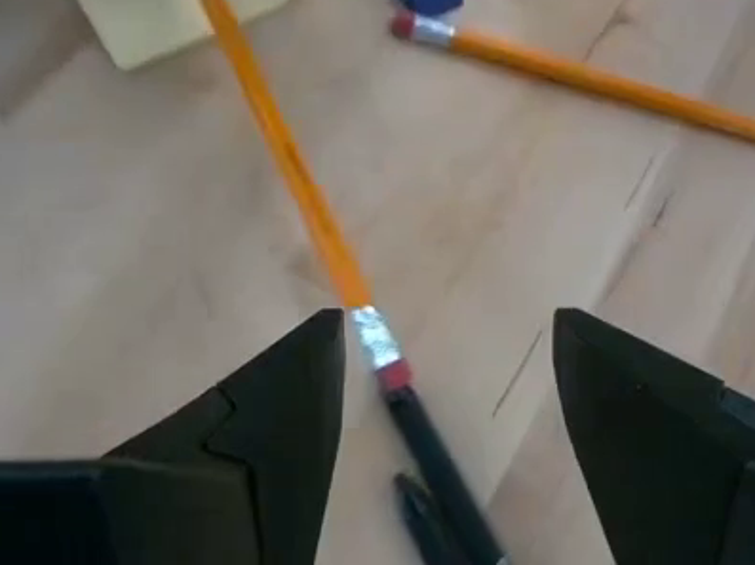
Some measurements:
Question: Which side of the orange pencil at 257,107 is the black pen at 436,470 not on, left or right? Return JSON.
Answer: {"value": "left"}

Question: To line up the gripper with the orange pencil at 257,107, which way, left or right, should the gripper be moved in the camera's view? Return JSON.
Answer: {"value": "left"}

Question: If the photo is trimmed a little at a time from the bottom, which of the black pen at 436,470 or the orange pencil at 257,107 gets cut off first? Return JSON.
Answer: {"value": "the black pen"}

